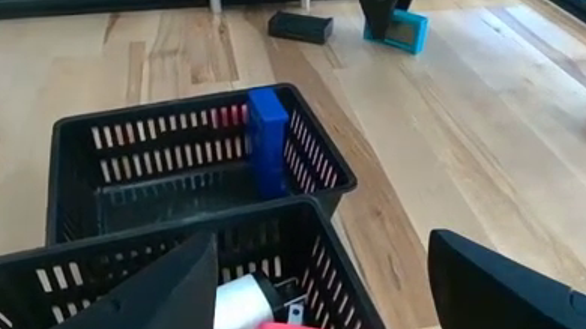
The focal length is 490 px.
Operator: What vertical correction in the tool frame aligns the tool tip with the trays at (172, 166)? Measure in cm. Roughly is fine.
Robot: Down: 6 cm
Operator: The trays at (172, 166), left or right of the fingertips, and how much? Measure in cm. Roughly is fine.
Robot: Left: 9 cm
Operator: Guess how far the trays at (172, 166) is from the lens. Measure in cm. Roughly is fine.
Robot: 33 cm
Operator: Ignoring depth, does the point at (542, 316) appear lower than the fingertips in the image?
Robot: Yes
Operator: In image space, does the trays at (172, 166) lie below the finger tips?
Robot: No
